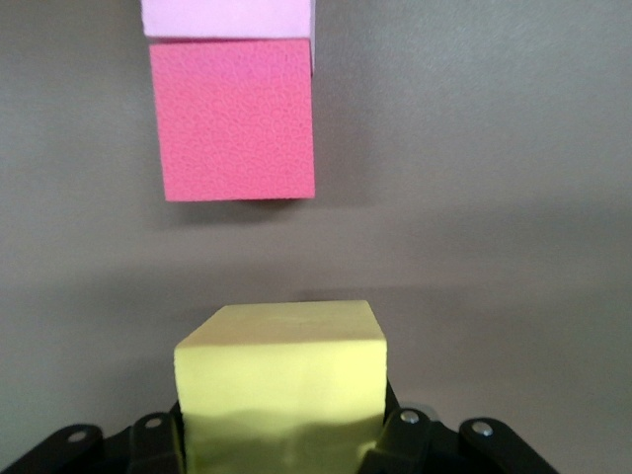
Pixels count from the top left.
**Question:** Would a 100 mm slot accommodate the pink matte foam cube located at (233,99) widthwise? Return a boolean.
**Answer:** true

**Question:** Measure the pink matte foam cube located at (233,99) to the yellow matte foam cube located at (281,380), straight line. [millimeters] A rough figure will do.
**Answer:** about 105 mm

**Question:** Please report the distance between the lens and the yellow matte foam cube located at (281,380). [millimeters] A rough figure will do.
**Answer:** about 106 mm

